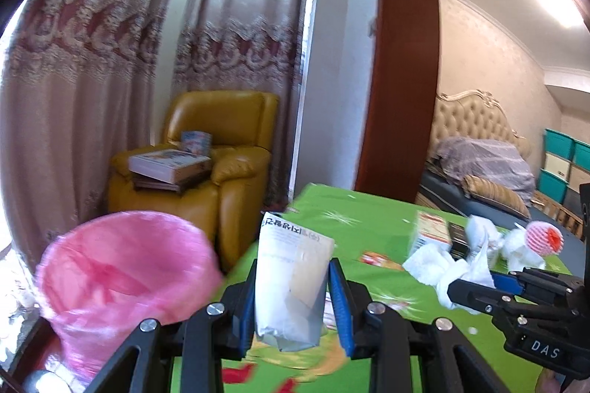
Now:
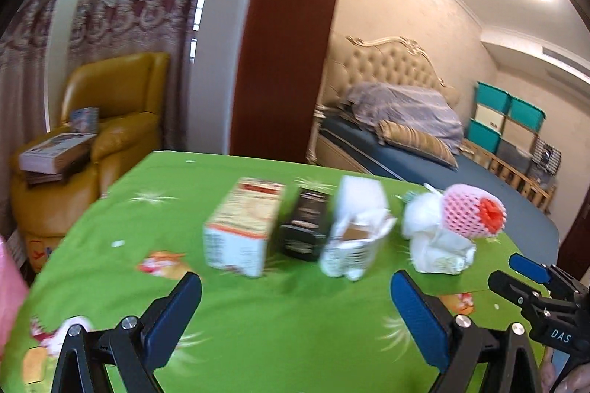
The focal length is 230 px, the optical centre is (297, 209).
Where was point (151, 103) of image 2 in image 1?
[263, 140]
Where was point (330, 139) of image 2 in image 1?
[421, 192]
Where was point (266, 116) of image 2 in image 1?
[387, 167]
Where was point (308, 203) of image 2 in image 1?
[456, 230]
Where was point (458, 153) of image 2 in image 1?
[531, 206]
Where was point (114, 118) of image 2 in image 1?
[224, 147]
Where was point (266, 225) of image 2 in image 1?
[447, 237]
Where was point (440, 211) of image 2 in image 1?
[524, 239]
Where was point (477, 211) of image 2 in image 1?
[546, 235]
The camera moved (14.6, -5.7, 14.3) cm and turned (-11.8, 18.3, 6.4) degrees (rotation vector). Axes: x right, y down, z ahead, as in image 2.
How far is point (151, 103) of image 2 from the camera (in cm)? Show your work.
Same point in image 1: (263, 140)
Lens distortion: too large to triangulate
Depth: about 109.3 cm
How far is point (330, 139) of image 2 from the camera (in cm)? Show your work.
Same point in image 1: (421, 192)
Lens distortion: too large to triangulate
Depth: about 173.4 cm
